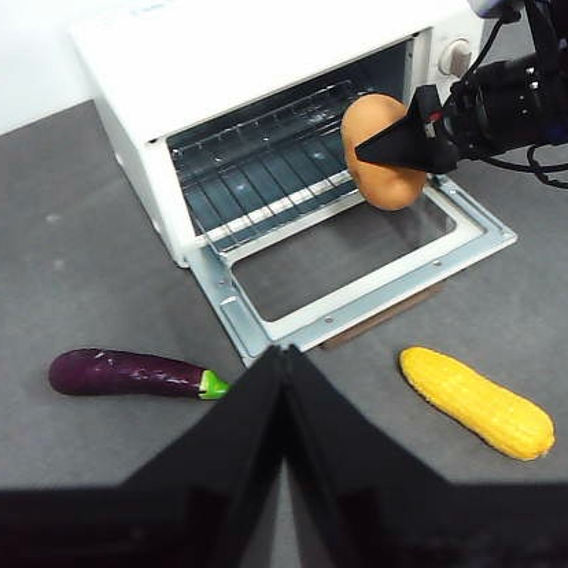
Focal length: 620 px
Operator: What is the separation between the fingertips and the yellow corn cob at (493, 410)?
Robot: about 43 centimeters
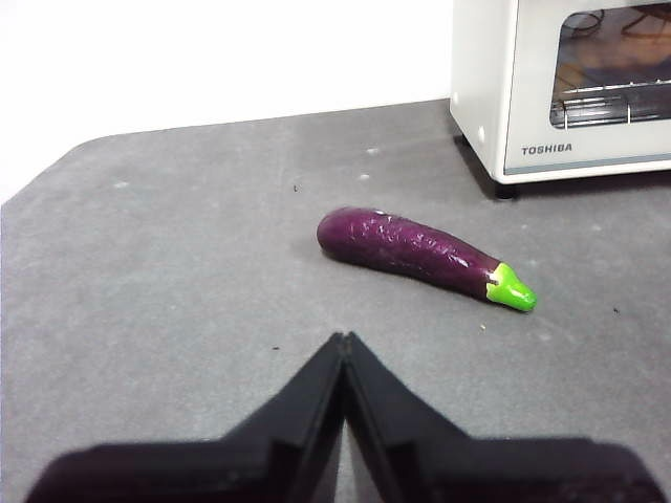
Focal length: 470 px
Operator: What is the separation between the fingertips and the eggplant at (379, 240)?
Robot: about 23 centimeters
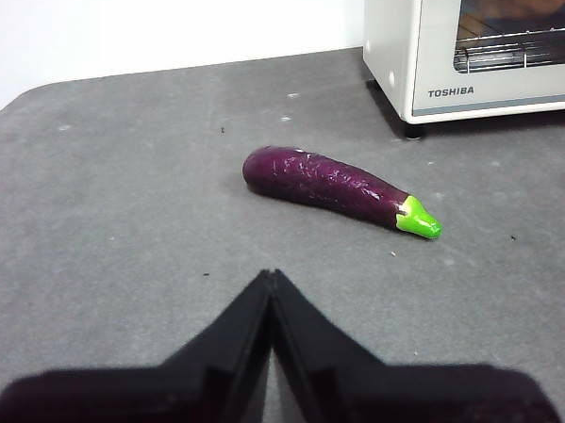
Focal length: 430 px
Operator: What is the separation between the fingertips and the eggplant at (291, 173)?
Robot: about 23 centimeters
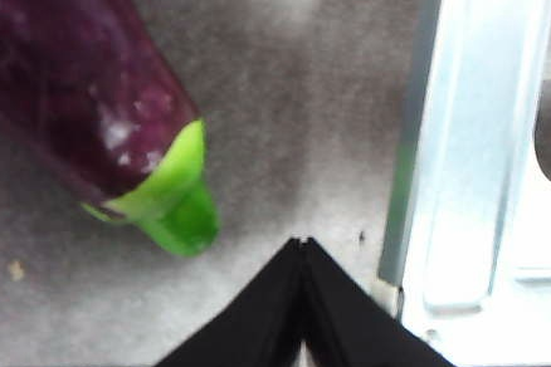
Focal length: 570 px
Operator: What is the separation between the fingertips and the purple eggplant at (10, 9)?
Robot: about 8 centimeters
